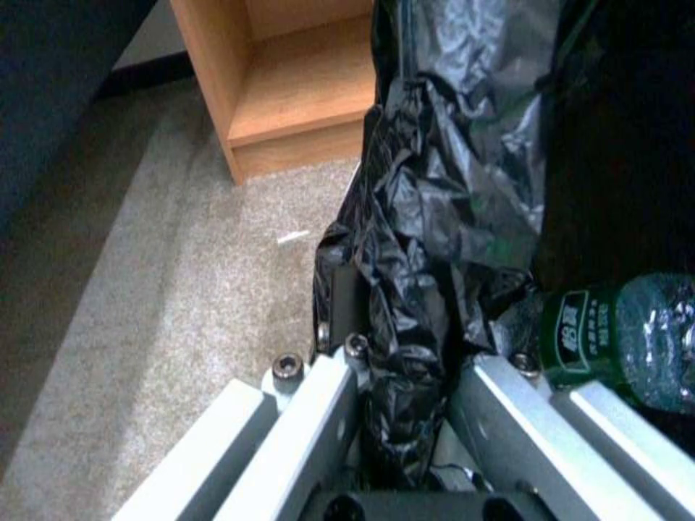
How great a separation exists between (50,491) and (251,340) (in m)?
0.253

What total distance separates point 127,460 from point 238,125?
416 millimetres

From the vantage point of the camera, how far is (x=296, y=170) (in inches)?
25.05

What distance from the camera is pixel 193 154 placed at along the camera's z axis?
0.722 meters

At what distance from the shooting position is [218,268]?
0.541 meters

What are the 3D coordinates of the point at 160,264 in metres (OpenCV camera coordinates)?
(-0.299, 0.005, 0.567)

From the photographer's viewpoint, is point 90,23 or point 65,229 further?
point 65,229

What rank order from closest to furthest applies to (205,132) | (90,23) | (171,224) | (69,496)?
(69,496) < (90,23) < (171,224) < (205,132)

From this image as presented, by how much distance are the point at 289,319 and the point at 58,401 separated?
0.316 meters

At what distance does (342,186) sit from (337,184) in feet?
0.037

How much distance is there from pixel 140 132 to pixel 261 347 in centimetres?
59.9

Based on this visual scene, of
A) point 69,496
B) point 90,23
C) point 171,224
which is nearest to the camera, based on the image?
point 69,496

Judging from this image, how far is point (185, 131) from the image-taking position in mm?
776

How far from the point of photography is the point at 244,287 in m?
0.511

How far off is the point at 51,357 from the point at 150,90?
2.001ft

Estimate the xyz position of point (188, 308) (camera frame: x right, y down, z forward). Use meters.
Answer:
(-0.227, 0.052, 0.509)

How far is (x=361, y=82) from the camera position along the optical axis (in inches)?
25.02

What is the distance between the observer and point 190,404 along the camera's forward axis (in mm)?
428

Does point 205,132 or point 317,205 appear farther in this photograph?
point 205,132

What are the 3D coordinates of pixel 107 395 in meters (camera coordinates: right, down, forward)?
(-0.309, 0.131, 0.454)

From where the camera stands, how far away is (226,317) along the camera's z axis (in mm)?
489

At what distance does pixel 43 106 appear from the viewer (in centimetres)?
38.4

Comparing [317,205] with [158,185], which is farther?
[158,185]
